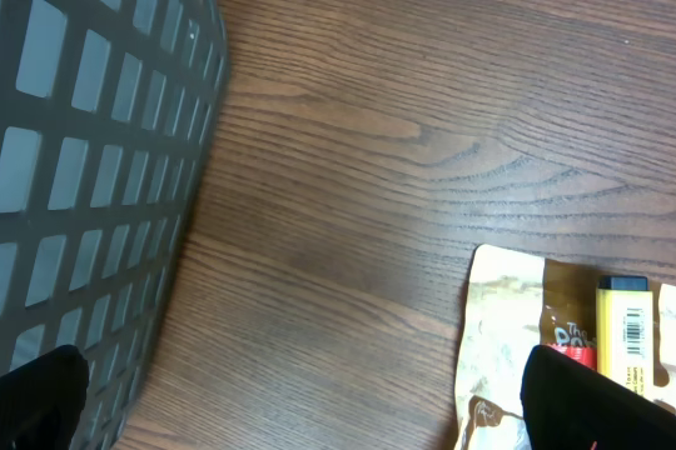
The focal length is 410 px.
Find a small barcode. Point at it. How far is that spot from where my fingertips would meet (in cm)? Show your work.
Where the fingertips would meet: at (292, 369), depth ~ 9.5 cm
Small barcode: at (635, 314), depth ~ 22.4 cm
Forward = object depth - fingertip depth = 22.4 - 9.5 = 12.9 cm
Right of the fingertips ~ 18.9 cm
Down from the fingertips ~ 1.6 cm
Distance = sqrt(forward**2 + right**2 + down**2) = sqrt(12.9**2 + 18.9**2 + 1.6**2) = 22.9 cm
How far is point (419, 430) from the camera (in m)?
0.29
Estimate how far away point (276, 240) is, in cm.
30.3
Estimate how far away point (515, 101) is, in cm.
26.7
